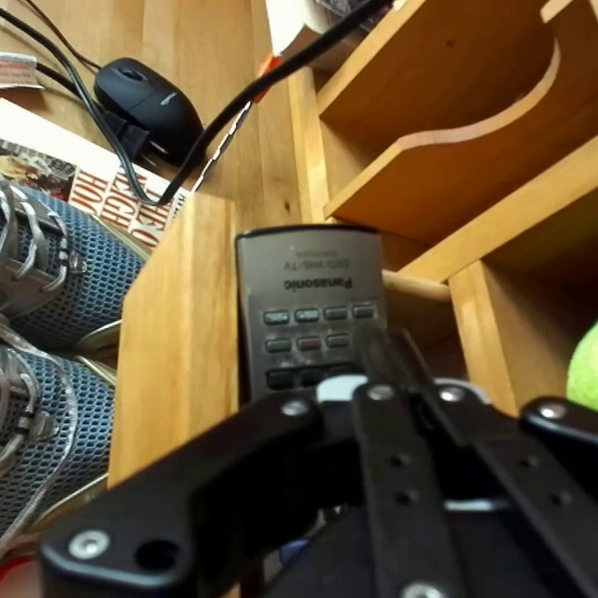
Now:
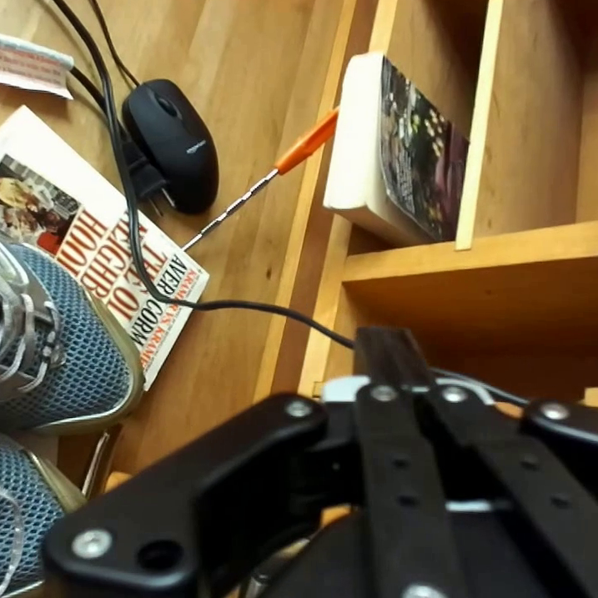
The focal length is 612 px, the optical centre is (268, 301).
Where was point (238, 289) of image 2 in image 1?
[260, 224]
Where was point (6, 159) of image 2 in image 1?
out of view
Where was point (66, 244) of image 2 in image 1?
[72, 201]
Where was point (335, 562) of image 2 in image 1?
on the gripper
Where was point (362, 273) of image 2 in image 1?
[332, 96]
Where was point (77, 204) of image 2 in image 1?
[74, 167]
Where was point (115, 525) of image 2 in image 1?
on the gripper
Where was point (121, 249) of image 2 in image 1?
[127, 197]
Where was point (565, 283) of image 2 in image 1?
out of view
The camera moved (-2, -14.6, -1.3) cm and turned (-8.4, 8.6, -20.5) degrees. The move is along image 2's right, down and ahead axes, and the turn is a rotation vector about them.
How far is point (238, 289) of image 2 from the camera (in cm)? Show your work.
Match in image 1: (260, 224)
Lens distortion: small
Without the rotation = (260, 224) rotated by (8.4, -8.6, 20.5) degrees = (213, 116)
Shift in y = 116 - 289 = -173 px
Pixels from centre = 116 - 301 = -185 px
Depth = (focal length × move down - pixels from centre × move ahead) / shift = (612 × (-14.6) - (-185) × (-1.3)) / (-173) = (-8935.2 - 240.5) / (-173) = -9175.7 / (-173) = 53.0 cm
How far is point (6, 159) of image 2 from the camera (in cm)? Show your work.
Match in image 1: out of view, so can't triangulate
Depth by eye ≈ 37.6 cm
